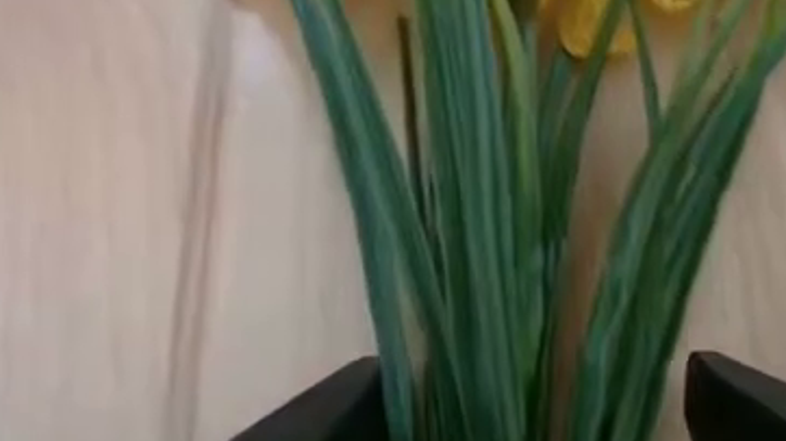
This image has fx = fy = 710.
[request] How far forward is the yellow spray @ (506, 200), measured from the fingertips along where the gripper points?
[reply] 0.011m
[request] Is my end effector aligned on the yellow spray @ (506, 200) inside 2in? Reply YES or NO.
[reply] YES
